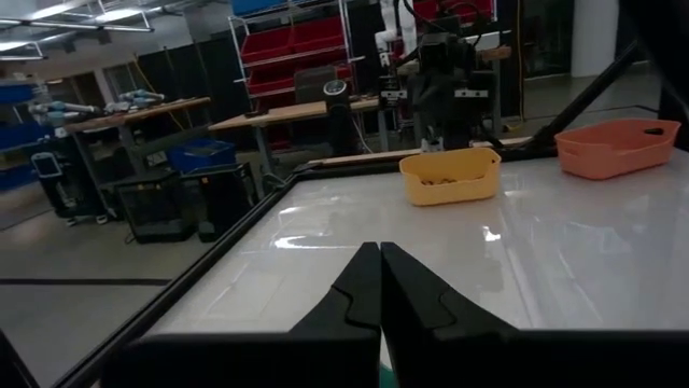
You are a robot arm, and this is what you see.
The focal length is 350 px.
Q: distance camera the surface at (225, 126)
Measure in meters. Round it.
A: 3.28 meters
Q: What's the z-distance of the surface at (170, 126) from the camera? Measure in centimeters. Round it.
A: 390 centimeters
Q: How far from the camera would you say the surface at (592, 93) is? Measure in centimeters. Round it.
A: 62 centimeters
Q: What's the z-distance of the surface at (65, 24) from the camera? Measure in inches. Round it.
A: 167 inches
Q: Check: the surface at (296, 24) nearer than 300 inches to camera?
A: yes
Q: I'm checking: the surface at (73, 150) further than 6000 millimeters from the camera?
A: no
